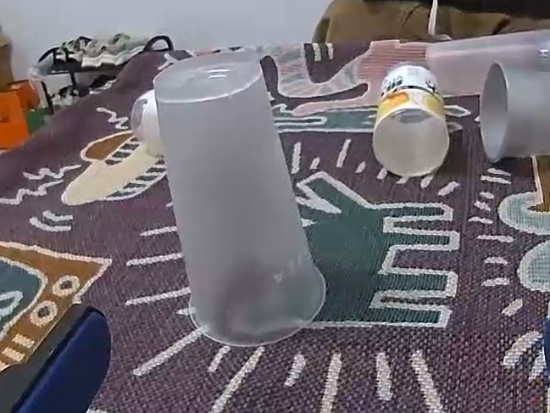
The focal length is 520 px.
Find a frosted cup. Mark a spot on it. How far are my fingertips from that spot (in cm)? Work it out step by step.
Where the fingertips would meet: at (330, 302), depth ~ 12.9 cm
Frosted cup: at (254, 277), depth ~ 27.6 cm
Ahead = object depth - fingertip depth = 27.6 - 12.9 = 14.7 cm
Right of the fingertips ~ -4.0 cm
Down from the fingertips ~ 2.8 cm
Straight-line distance = sqrt(ahead**2 + right**2 + down**2) = sqrt(14.7**2 + (-4.0)**2 + 2.8**2) = 15.5 cm
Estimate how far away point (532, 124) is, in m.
0.40
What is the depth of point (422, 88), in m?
0.44
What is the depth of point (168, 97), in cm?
24.3
